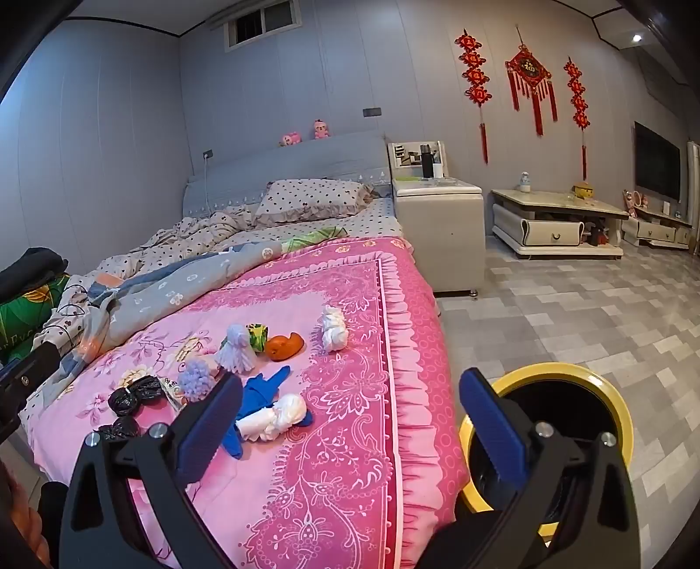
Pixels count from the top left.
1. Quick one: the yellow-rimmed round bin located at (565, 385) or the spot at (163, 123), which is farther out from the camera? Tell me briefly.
The spot at (163, 123) is further.
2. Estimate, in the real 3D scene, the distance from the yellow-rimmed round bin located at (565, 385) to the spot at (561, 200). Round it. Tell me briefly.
roughly 7 feet
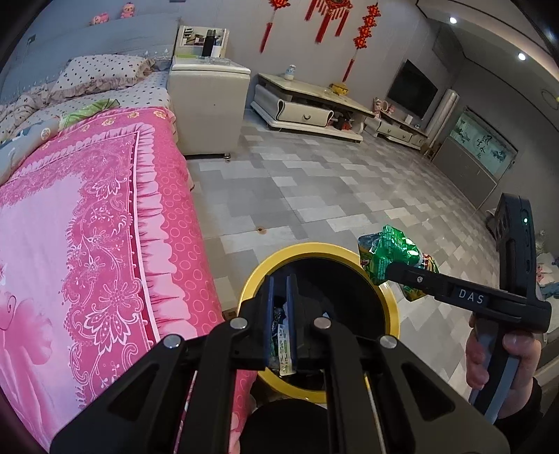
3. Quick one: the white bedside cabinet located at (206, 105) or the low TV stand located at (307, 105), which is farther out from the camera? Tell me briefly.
The low TV stand is further.
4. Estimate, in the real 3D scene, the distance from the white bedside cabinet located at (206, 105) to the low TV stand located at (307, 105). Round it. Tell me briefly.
roughly 4 feet
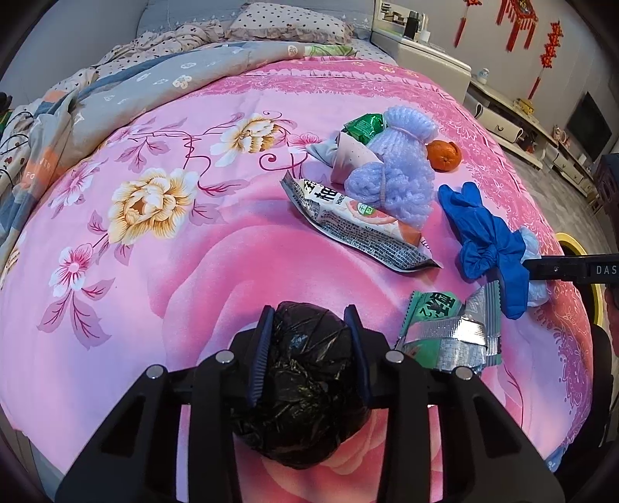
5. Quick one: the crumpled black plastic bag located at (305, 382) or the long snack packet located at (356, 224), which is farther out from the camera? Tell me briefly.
The long snack packet is further.
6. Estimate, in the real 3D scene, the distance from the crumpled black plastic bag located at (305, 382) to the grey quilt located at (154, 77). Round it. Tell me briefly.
roughly 2 feet
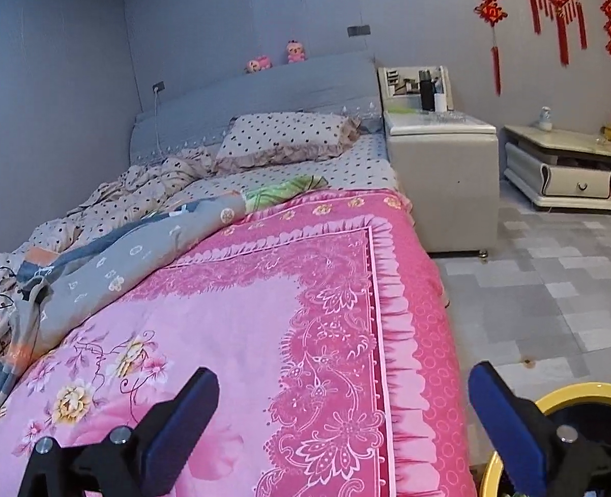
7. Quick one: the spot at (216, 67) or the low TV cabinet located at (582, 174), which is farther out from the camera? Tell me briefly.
The spot at (216, 67) is further.
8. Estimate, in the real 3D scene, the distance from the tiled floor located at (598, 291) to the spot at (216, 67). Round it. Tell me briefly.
roughly 9 feet
